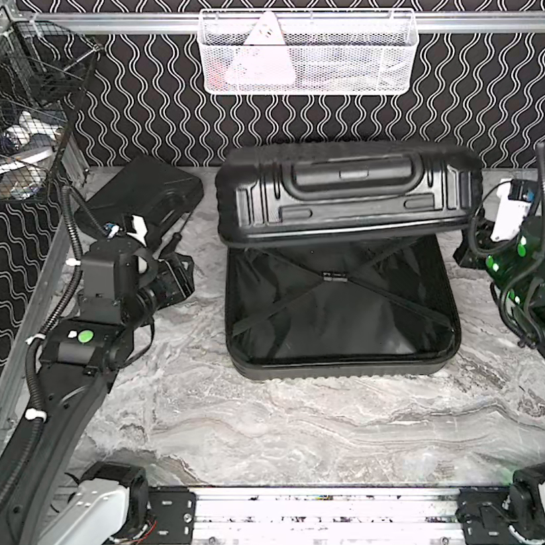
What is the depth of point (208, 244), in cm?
109.1
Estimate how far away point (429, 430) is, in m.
0.844
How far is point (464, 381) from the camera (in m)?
0.895
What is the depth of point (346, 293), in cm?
91.7
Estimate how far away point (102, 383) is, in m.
0.530
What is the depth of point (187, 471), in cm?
80.4
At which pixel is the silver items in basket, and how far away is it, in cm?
(27, 146), 86.8 cm
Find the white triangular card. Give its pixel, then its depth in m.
(261, 58), 0.904 m
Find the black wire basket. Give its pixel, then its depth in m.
(2, 134), 0.854 m
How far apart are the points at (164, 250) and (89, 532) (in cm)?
58.0
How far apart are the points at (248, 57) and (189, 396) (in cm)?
61.9
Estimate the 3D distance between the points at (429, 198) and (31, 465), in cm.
55.0
